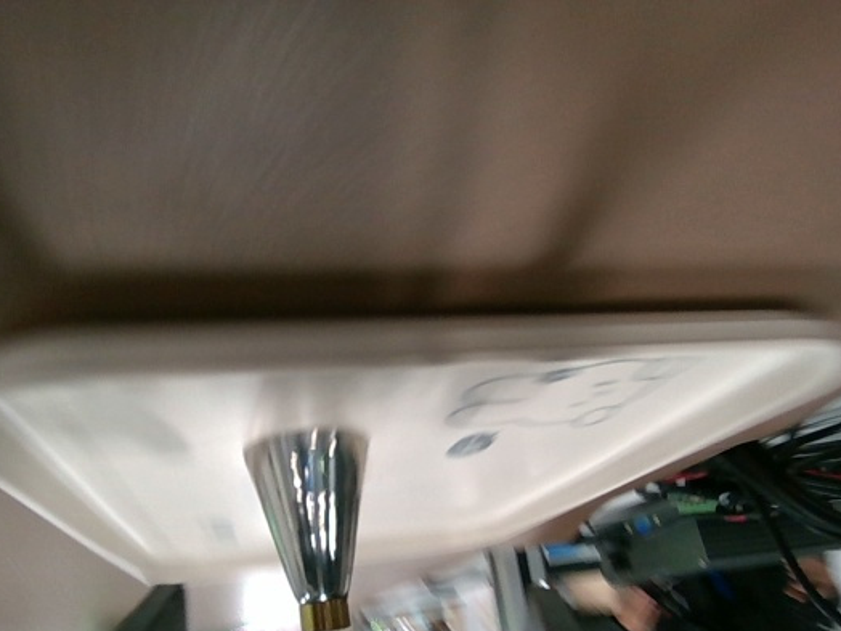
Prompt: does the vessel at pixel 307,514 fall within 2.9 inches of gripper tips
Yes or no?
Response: yes

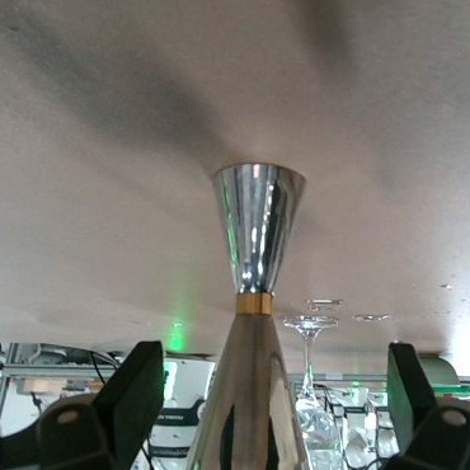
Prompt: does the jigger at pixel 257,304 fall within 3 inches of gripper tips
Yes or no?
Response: yes

